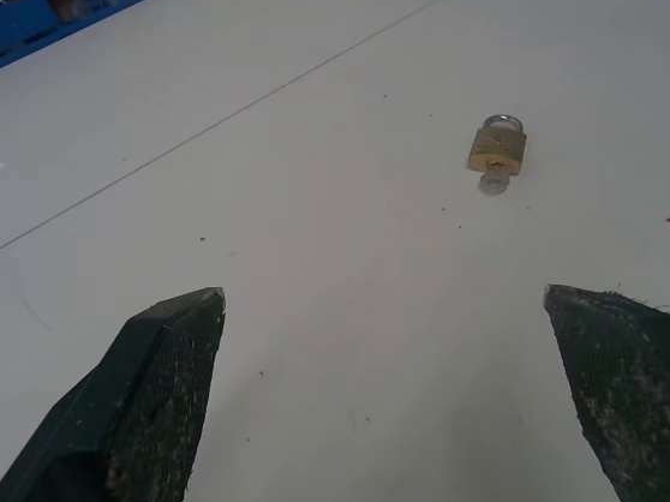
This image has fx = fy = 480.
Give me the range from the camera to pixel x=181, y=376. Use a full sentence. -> The camera depth at pixel x=181, y=376 is 3.1 inches.
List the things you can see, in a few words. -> Padlock with key, tabletop, gripper fingers, blue object
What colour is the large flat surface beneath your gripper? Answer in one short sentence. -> The surface is white or pale grey.
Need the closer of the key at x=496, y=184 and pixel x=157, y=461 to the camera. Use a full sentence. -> Depth-wise, of the key at x=496, y=184 and pixel x=157, y=461, the nearer is pixel x=157, y=461.
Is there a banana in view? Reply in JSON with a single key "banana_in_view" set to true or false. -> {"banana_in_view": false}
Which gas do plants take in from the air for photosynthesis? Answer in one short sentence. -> Plants take in carbon dioxide for photosynthesis.
